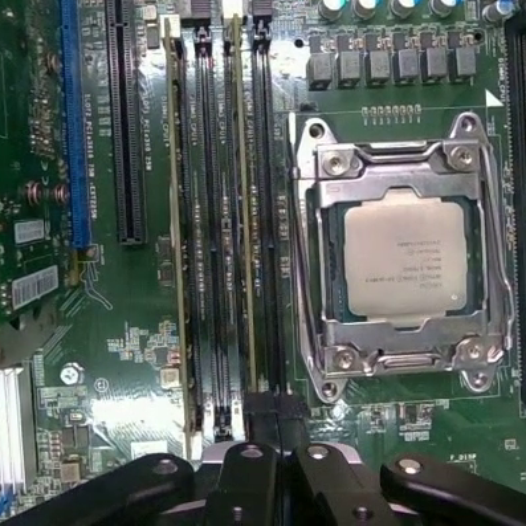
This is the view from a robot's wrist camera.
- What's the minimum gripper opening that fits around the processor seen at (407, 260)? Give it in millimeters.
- ~44 mm
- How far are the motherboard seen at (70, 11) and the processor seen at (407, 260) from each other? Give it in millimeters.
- ~147 mm
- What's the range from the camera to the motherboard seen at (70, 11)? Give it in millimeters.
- ~182 mm
